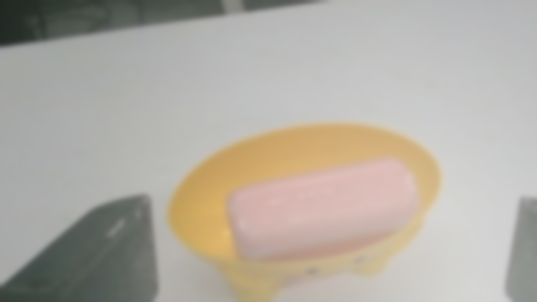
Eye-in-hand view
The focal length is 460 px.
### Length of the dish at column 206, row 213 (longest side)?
12.4 cm

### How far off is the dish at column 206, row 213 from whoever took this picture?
22.5 cm

